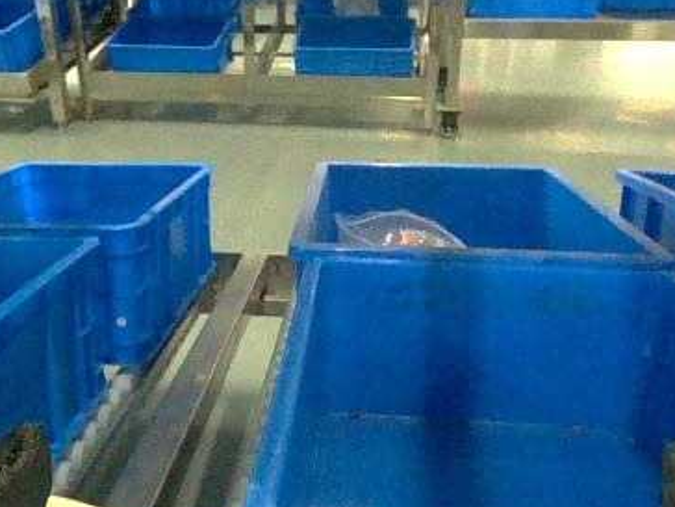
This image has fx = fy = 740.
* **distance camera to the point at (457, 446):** 26.9 inches
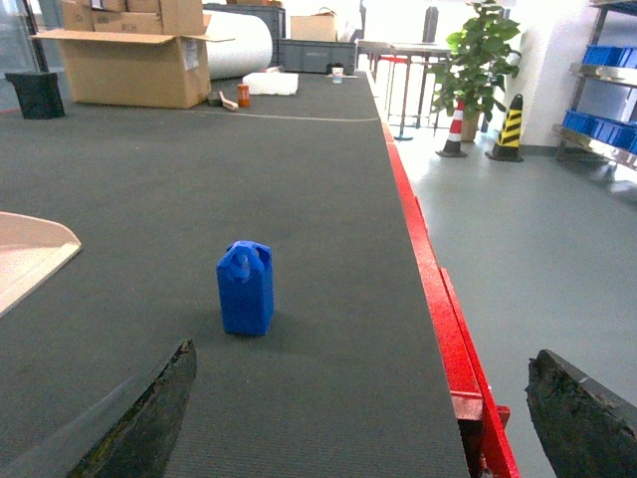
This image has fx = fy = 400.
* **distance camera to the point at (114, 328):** 16.6 inches
